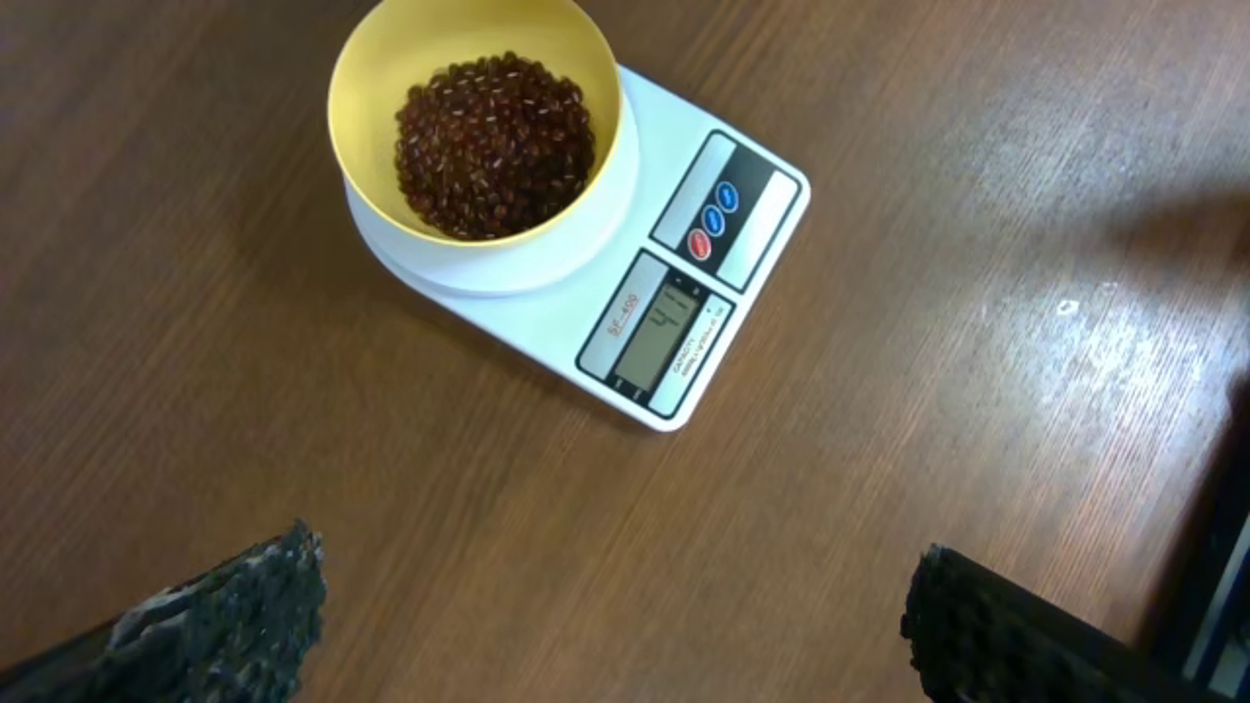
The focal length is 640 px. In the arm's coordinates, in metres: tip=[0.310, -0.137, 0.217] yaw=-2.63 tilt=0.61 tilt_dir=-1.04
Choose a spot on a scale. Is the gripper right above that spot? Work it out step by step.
Scale: pixel (618, 299)
Spot straight below the gripper: (629, 487)
Error right in the picture ≈ -0.007 m
Error up in the picture ≈ 0.091 m
Picture right, in the arm's axes = (cos(yaw), sin(yaw)) = (cos(-2.63), sin(-2.63)) = (-0.872, -0.490)
Picture up, in the arm's axes = (-sin(yaw), cos(yaw)) = (0.490, -0.872)
Move = error right · picture right + error up · picture up = -0.007 · (-0.872, -0.490) + 0.091 · (0.490, -0.872) = (0.051, -0.076) m
New position = tip + move = (0.310, -0.137) + (0.051, -0.076) = (0.361, -0.213) m
Length of the move = √(0.051² + (-0.076)²) = 0.092 m
Lined up (within 0.02 m)? 0.092 ≥ 0.02, so no
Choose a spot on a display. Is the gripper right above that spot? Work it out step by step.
Display: pixel (661, 329)
Spot straight below the gripper: (629, 487)
Error right in the picture ≈ 0.014 m
Error up in the picture ≈ 0.078 m
Picture right, in the arm's axes = (cos(yaw), sin(yaw)) = (cos(-2.63), sin(-2.63)) = (-0.872, -0.490)
Picture up, in the arm's axes = (-sin(yaw), cos(yaw)) = (0.490, -0.872)
Move = error right · picture right + error up · picture up = 0.014 · (-0.872, -0.490) + 0.078 · (0.490, -0.872) = (0.026, -0.075) m
New position = tip + move = (0.310, -0.137) + (0.026, -0.075) = (0.336, -0.212) m
Length of the move = √(0.026² + (-0.075)²) = 0.079 m
Lined up (within 0.02 m)? 0.079 ≥ 0.02, so no
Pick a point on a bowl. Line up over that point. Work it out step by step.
Bowl: pixel (418, 36)
Spot straight below the gripper: (629, 487)
Error right in the picture ≈ -0.095 m
Error up in the picture ≈ 0.200 m
Picture right, in the arm's axes = (cos(yaw), sin(yaw)) = (cos(-2.63), sin(-2.63)) = (-0.872, -0.490)
Picture up, in the arm's axes = (-sin(yaw), cos(yaw)) = (0.490, -0.872)
Move = error right · picture right + error up · picture up = -0.095 · (-0.872, -0.490) + 0.200 · (0.490, -0.872) = (0.181, -0.128) m
New position = tip + move = (0.310, -0.137) + (0.181, -0.128) = (0.491, -0.265) m
Length of the move = √(0.181² + (-0.128)²) = 0.222 m
Already lined up (within 0.02 m)? 0.222 ≥ 0.02, so no
